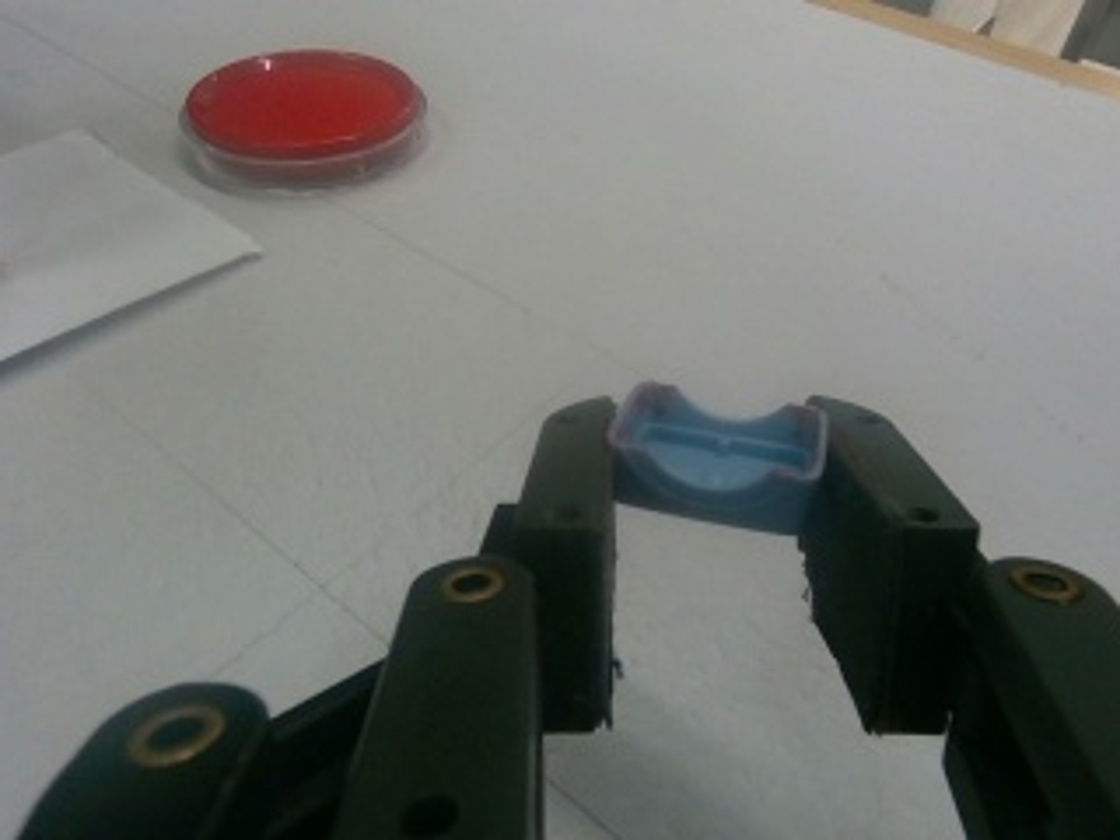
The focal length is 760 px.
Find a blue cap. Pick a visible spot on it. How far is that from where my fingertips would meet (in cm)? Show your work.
Where the fingertips would meet: at (703, 463), depth ≈ 11.2 cm
Blue cap: at (715, 460), depth ≈ 8.2 cm
Forward = object depth − fingertip depth = 8.2 − 11.2 = -3.0 cm
Right of the fingertips ≈ -0.1 cm
Down from the fingertips ≈ -0.2 cm
Distance = √(forward² + right² + down²) = √((-3.0)² + (-0.1)² + (-0.2)²) = 3.0 cm
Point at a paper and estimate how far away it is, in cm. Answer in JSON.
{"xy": [75, 246], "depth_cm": 21.8}
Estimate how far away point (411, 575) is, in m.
0.155
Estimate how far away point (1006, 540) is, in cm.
17.3
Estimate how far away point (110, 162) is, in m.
0.250
